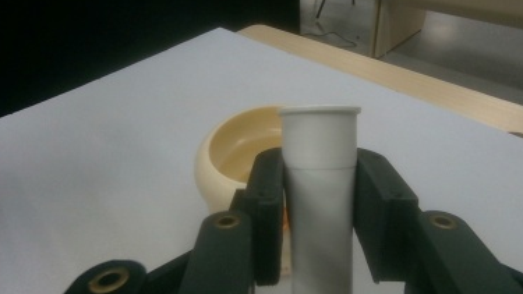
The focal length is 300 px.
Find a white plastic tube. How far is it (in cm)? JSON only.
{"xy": [318, 127], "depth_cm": 8.2}
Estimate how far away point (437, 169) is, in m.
0.309
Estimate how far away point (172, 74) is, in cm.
48.8
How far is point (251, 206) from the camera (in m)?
0.072
